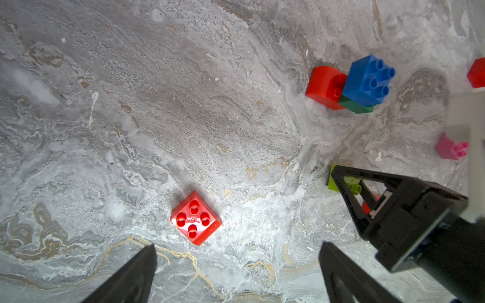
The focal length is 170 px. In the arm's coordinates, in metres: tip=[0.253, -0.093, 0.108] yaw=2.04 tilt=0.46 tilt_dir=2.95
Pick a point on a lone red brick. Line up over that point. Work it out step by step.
Lone red brick: at (195, 217)
Going straight down, the gripper lands at: (212, 194)
Gap right in the picture: about -0.019 m
Gap up in the picture: about -0.014 m
Picture right, in the arm's axes = (cos(yaw), sin(yaw)) = (cos(2.04), sin(2.04)) = (-0.452, 0.892)
Picture up, in the arm's axes = (-sin(yaw), cos(yaw)) = (-0.892, -0.452)
Move = gap right * picture right + gap up * picture up = -0.019 * (-0.452, 0.892) + (-0.014) * (-0.892, -0.452) = (0.021, -0.011) m
Goal = tip + move = (0.253, -0.093) + (0.021, -0.011) = (0.274, -0.104) m
Distance to move = sqrt(0.021^2 + (-0.011)^2) = 0.024 m
Lined up before moving (within 0.02 m)? 0.024 >= 0.02, so no
